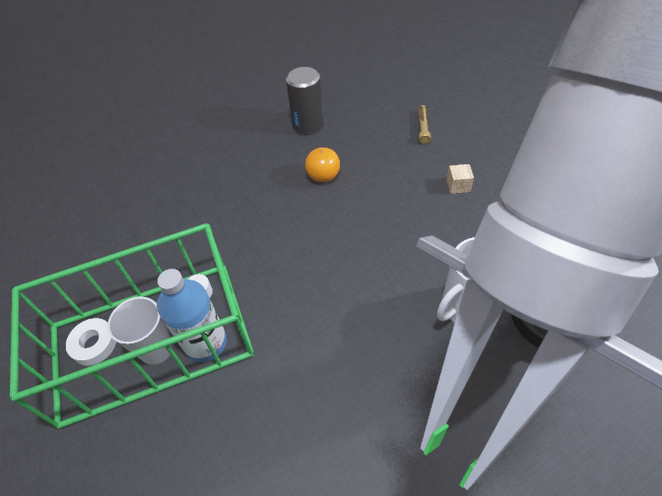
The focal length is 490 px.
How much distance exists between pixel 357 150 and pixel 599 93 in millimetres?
820

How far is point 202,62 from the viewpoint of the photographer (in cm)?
121.1

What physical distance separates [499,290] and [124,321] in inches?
24.19

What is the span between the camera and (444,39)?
1203 millimetres

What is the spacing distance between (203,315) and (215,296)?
150 mm

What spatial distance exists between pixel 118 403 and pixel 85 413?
0.156 feet

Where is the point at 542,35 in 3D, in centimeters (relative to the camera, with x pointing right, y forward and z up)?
(50.0, 118.7, 50.4)

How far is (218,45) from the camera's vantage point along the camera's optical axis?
1.255m

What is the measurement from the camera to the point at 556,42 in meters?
1.166

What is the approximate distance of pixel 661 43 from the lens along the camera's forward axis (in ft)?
0.525

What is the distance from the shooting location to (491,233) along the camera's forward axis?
0.695 feet

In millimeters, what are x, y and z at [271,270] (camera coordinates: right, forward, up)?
(-101, 812, -38)

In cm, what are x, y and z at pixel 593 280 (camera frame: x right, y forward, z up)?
(9.8, 18.8, -1.2)

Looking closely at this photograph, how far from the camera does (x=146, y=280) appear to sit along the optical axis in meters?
0.811

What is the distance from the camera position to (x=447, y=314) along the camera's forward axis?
711 millimetres

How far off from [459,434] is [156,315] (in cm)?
45.1

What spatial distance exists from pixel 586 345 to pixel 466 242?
0.484 m

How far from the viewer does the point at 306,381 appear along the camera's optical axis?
692 millimetres
